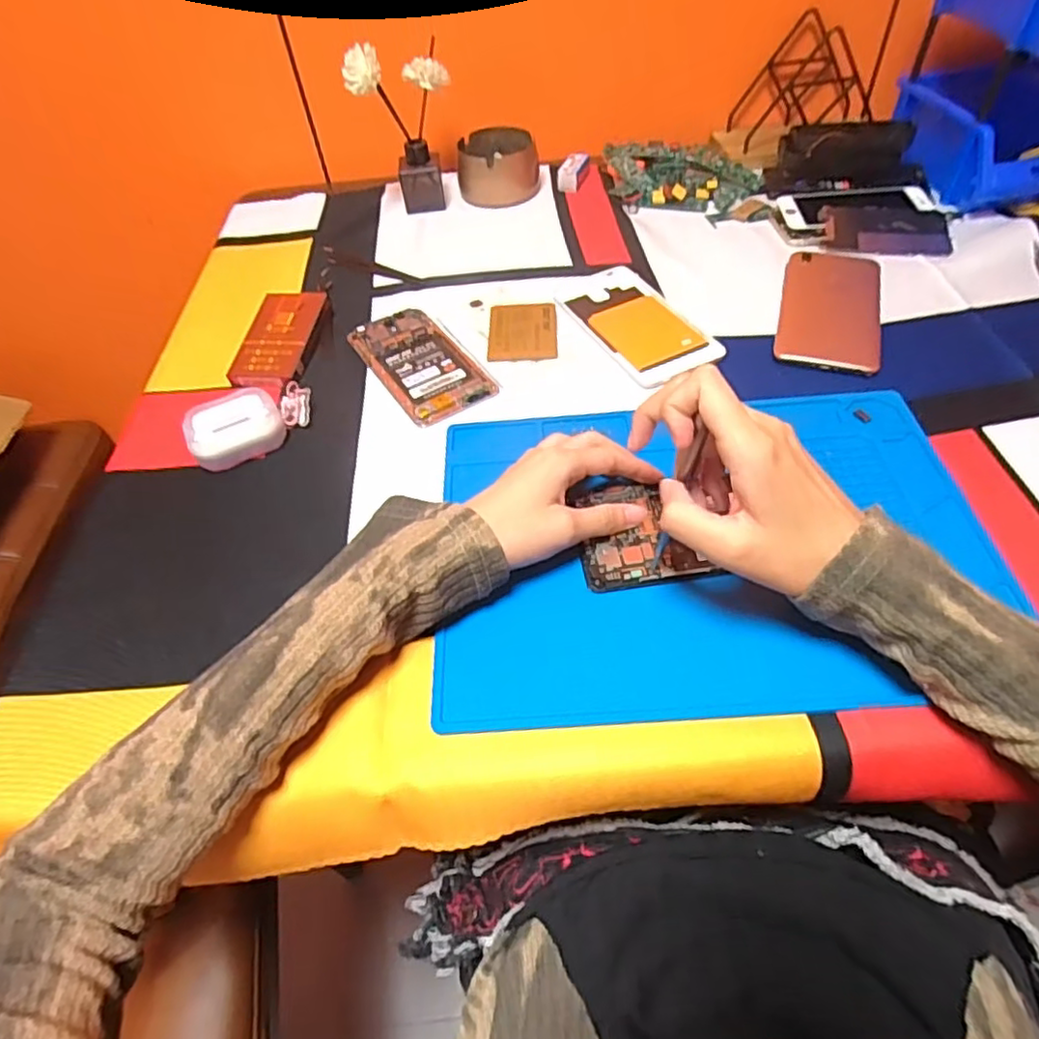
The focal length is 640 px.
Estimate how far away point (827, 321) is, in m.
0.516
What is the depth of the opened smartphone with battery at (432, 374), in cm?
51.4
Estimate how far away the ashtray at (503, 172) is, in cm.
69.3
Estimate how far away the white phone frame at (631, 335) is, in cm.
53.4
